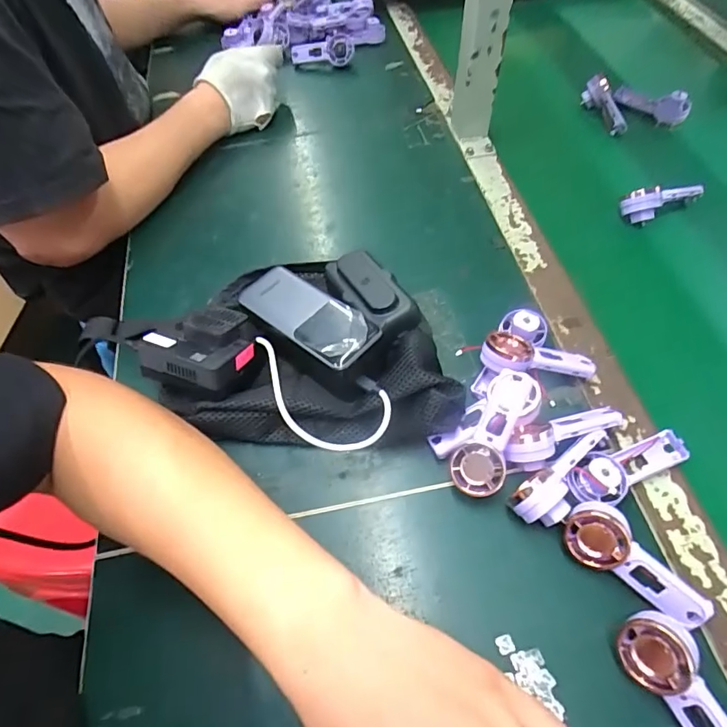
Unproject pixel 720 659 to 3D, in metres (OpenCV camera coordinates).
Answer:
(0.225, 0.187, 0.299)

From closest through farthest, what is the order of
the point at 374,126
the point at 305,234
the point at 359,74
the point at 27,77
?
the point at 27,77, the point at 305,234, the point at 374,126, the point at 359,74

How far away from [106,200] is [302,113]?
30.6 cm

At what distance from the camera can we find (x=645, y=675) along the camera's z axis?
0.918ft

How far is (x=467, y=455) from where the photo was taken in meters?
0.347

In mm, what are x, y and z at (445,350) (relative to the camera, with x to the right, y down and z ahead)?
(74, -11, 430)

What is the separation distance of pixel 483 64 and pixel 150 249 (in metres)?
0.426

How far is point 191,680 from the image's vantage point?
1.002 ft

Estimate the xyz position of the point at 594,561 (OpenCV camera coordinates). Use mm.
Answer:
(155, 133, 319)

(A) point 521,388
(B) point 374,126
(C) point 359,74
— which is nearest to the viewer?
(A) point 521,388

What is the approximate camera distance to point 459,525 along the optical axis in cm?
35.3

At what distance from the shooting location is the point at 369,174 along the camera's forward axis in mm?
565

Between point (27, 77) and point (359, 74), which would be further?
point (359, 74)

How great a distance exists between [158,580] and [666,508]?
1.225 ft

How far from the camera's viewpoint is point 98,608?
33.4 centimetres

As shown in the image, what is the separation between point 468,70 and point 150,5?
1.826ft

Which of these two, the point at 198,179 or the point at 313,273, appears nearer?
the point at 313,273

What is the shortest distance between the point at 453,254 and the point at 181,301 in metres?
0.286

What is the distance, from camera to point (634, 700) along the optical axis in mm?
290

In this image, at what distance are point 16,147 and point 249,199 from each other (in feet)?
0.732

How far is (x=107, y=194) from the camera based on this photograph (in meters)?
0.451

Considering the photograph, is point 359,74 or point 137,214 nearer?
point 137,214

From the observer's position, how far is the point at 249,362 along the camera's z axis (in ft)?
1.299
